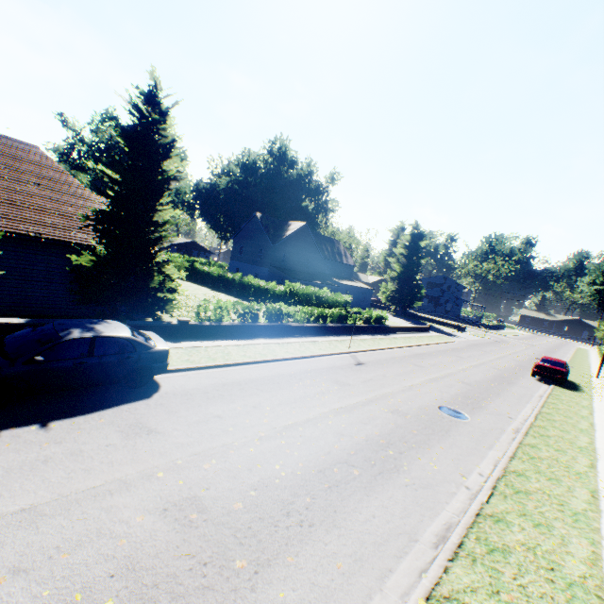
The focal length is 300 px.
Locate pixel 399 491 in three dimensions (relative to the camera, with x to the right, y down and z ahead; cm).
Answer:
(216, 418, 668)

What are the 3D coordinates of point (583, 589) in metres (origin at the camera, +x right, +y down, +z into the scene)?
(4.67, 4.76, 5.00)

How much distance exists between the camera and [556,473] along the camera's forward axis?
8.65 meters

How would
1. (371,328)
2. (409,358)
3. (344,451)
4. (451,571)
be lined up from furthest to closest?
(371,328), (409,358), (344,451), (451,571)

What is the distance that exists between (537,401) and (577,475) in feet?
28.2

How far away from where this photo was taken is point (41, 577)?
3719 mm

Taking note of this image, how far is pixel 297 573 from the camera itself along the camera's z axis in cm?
442

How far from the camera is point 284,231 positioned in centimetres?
4459

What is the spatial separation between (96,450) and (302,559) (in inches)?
174

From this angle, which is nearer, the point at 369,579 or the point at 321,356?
the point at 369,579

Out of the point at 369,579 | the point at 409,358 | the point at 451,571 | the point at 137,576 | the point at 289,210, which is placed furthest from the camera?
the point at 289,210

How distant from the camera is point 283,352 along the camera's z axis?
1511 centimetres

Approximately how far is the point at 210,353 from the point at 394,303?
4266cm

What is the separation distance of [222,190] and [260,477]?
2071 inches

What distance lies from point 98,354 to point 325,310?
16.4 meters

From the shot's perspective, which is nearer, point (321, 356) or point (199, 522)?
point (199, 522)

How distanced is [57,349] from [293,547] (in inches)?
270

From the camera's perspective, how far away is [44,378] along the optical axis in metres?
7.10

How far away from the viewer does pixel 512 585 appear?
4809mm

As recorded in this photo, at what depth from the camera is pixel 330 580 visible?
4.41 meters

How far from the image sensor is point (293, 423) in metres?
8.63

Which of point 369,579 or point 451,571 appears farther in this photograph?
point 451,571

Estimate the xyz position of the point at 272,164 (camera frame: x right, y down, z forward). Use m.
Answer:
(-6.04, -27.91, 61.38)
